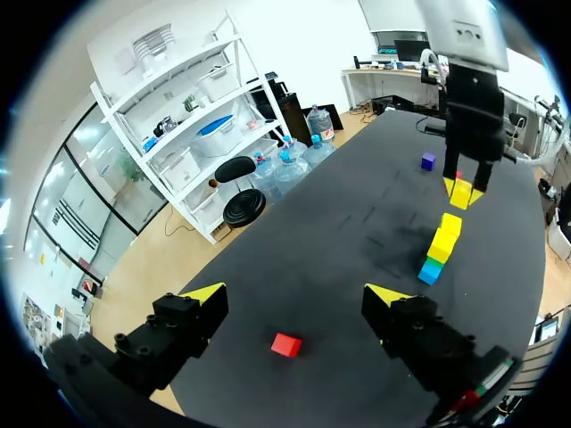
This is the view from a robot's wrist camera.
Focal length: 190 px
Guess how far the spot at pixel column 437, row 111 is from the lens. No need to be exact. Use a full sentence.
=> The depth of the spot at pixel column 437, row 111 is 181 centimeters.
What's the z-distance of the spot at pixel column 283, row 269 from the camera? No need to be exact. Use a full sentence.
=> In camera coordinates, the spot at pixel column 283, row 269 has a depth of 34 centimeters.
Along the viewing direction, how far away is the spot at pixel column 275, row 71? No need to be exact. Use a full sentence.
=> From where the picture was taken, the spot at pixel column 275, row 71 is about 166 centimeters away.
What is the distance between the camera and the spot at pixel column 377, row 108? No need to be exact. Use a full sentence.
=> In camera coordinates, the spot at pixel column 377, row 108 has a depth of 211 centimeters.
Please verify whether the lens is less than 260 centimeters from the spot at pixel column 251, row 144.
=> yes
Distance from camera to the spot at pixel column 176, row 214 minus distance to the spot at pixel column 389, row 227: what is it? No need to be exact. Use a full sentence.
=> With the spot at pixel column 389, row 227 set to zero depth, the spot at pixel column 176, row 214 sits at 199 centimeters.
Please compute the straight-line distance between the spot at pixel column 176, row 214 and the spot at pixel column 275, row 71. No need to be exact. Use a full sentence.
=> The spot at pixel column 275, row 71 lies at a distance from the spot at pixel column 176, row 214 of about 228 centimeters.
How far would I have to move to get from the spot at pixel column 389, row 227 to the spot at pixel column 437, row 111 in a straight line? No need to be exact. Use a full sentence.
=> The vector from the spot at pixel column 389, row 227 to the spot at pixel column 437, row 111 has a length of 289 centimeters.
